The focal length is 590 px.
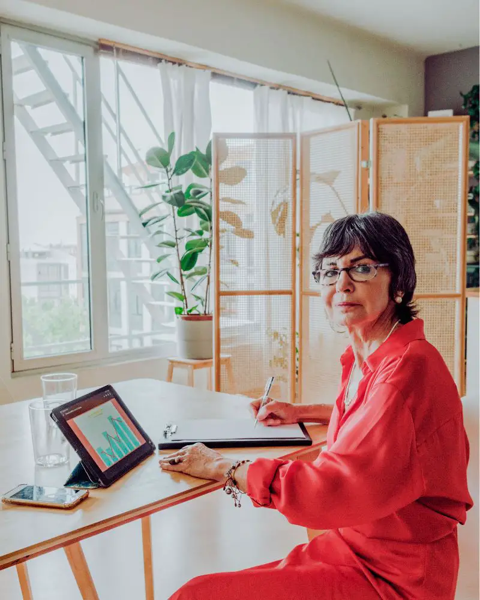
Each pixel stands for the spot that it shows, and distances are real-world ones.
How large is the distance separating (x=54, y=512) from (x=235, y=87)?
4092 mm

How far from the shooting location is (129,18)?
3.44 meters

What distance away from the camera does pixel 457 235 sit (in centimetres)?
341

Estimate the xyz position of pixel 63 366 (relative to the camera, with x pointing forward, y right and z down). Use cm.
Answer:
(360, -107, 40)

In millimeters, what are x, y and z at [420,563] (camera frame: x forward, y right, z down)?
(1053, 322, 469)

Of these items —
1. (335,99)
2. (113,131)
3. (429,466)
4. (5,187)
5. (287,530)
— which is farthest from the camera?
(335,99)

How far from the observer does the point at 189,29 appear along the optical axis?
12.3 ft

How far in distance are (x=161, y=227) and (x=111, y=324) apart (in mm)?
790

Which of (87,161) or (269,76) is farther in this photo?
(269,76)

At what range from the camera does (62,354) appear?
358 centimetres

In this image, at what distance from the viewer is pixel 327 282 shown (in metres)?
1.34

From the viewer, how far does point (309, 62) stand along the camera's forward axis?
4555 mm

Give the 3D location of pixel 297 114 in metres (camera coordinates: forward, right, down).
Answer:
(4.95, 0.48, -1.56)

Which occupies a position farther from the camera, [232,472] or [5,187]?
[5,187]

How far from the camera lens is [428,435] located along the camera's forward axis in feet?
3.39

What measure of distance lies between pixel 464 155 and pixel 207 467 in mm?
2812

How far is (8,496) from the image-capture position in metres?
1.07

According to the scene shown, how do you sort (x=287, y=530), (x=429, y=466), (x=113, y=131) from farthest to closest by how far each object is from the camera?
1. (x=113, y=131)
2. (x=287, y=530)
3. (x=429, y=466)

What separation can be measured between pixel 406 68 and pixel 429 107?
1.53 ft

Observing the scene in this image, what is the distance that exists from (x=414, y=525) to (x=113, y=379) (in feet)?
9.70

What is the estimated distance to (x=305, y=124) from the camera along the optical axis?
5066 mm

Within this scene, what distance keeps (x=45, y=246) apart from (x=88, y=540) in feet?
6.13
